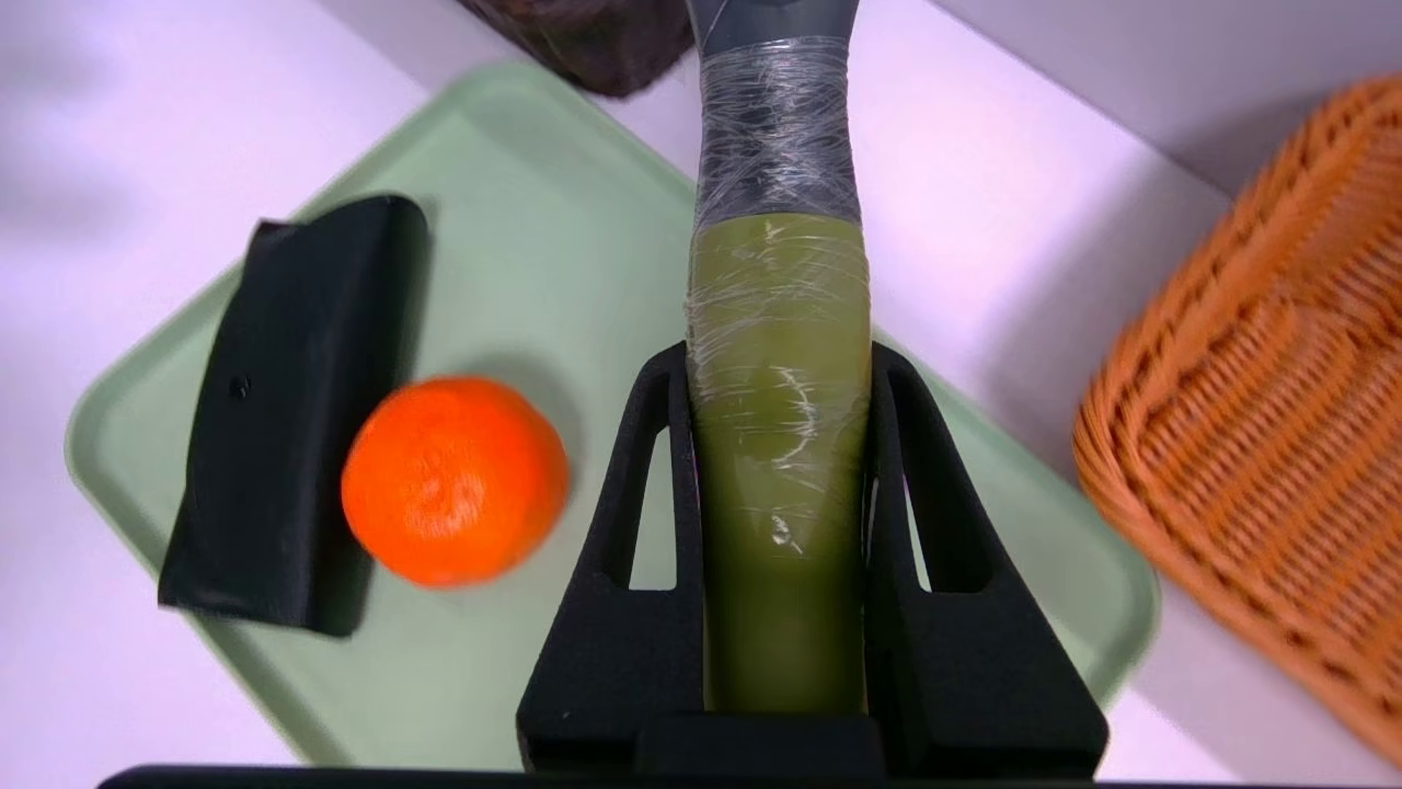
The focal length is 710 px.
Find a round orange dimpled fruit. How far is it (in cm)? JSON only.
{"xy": [455, 478], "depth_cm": 22.0}
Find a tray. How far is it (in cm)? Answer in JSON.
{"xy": [556, 204], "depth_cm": 33.1}
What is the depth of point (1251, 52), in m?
0.274
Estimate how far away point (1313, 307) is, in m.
0.294
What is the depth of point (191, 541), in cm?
25.5
